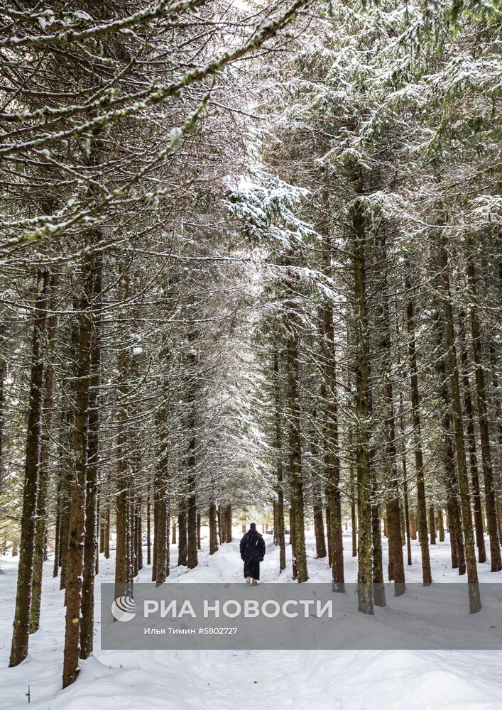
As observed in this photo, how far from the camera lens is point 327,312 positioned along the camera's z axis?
1162 centimetres

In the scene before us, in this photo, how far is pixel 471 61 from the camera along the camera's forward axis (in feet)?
20.7

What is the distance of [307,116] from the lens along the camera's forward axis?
29.7ft

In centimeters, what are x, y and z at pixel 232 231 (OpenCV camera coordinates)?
(-38, -252, 914)

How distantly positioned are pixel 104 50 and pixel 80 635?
323 inches

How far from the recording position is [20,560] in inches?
295

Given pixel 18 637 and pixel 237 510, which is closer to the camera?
pixel 18 637

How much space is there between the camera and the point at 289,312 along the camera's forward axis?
984 centimetres

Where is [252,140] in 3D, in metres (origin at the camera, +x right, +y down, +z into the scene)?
(0.02, -3.23, 6.73)

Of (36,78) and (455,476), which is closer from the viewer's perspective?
(36,78)

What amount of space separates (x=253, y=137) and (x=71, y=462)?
557 centimetres

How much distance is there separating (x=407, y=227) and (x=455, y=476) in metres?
11.3

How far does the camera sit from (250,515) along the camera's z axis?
41.9 m

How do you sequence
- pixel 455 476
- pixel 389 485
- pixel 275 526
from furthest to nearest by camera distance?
pixel 275 526, pixel 455 476, pixel 389 485

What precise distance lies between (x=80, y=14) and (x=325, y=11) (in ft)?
6.03

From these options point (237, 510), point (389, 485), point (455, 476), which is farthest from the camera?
point (237, 510)

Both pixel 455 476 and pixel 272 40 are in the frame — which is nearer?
pixel 272 40

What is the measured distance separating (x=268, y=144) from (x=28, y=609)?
31.9 ft

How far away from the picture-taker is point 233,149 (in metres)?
6.04

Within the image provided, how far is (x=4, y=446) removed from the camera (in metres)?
16.9

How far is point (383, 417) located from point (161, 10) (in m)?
8.70

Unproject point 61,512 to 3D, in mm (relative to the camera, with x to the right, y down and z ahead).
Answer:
(-7053, 5851, 16641)

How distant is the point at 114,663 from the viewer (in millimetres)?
6512
